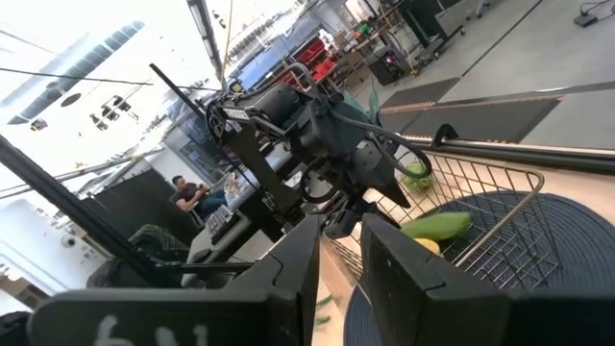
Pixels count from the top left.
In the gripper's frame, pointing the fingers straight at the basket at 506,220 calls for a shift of 178 mm to the right and 90 mm down.
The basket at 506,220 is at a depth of 298 mm.
